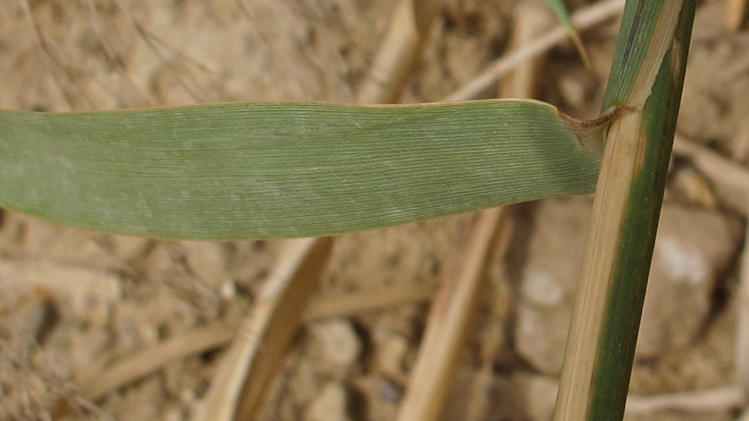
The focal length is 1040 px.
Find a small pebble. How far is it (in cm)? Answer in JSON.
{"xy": [333, 414], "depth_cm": 15.3}
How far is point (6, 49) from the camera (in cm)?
15.6
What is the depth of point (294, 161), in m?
0.093
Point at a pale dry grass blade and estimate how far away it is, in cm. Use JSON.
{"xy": [225, 333], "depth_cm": 15.3}
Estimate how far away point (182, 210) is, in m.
0.094
